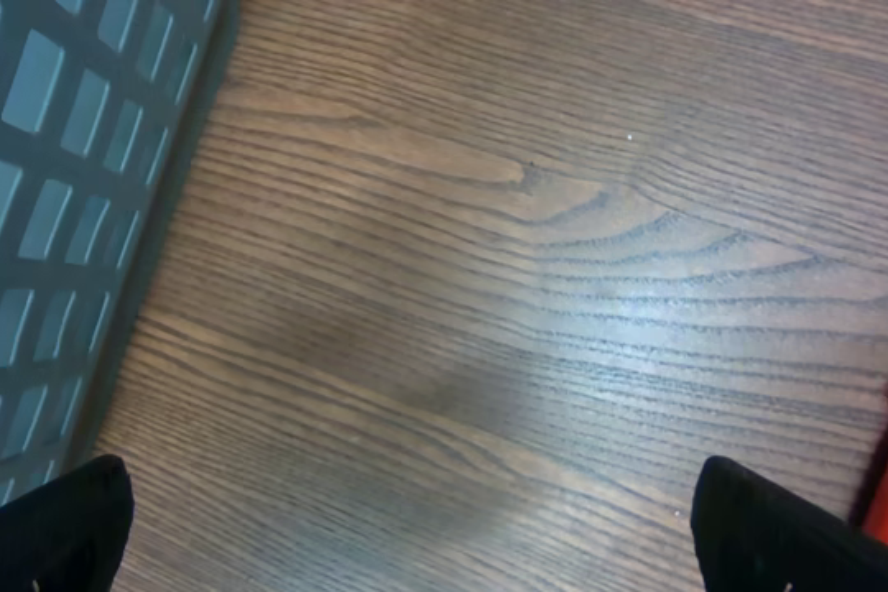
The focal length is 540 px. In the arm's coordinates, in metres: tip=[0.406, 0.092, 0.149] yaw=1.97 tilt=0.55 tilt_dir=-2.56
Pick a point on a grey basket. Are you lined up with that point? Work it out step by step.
Grey basket: pixel (33, 89)
Spot straight below the gripper: (437, 396)
Error right in the image ≈ -0.108 m
Error up in the image ≈ 0.094 m
Image right, in the arm's axes = (cos(yaw), sin(yaw)) = (cos(1.97), sin(1.97)) = (-0.389, 0.921)
Image up, in the arm's axes = (-sin(yaw), cos(yaw)) = (-0.921, -0.389)
Move = error right × image right + error up × image up = -0.108 × (-0.389, 0.921) + 0.094 × (-0.921, -0.389) = (-0.045, -0.136) m
New position = tip + move = (0.406, 0.092) + (-0.045, -0.136) = (0.361, -0.044) m
Length of the move = √((-0.045)² + (-0.136)²) = 0.143 m
Lined up (within 0.02 m)? 0.143 ≥ 0.02, so no
